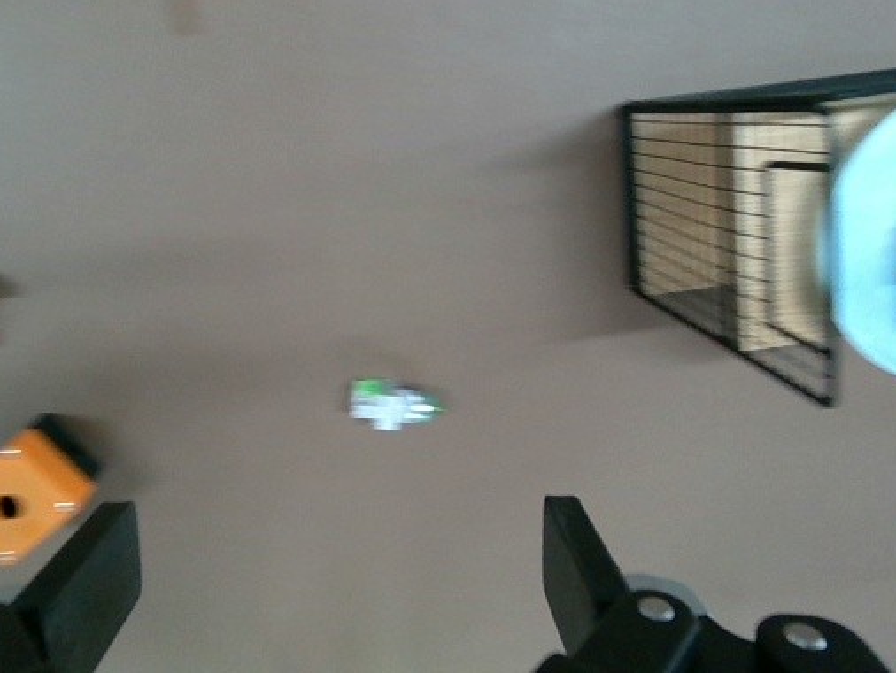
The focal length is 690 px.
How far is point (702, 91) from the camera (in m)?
0.546
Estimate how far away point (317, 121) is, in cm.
53.3
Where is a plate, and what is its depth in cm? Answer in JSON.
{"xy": [895, 239], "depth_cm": 41.1}
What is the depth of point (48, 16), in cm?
50.6
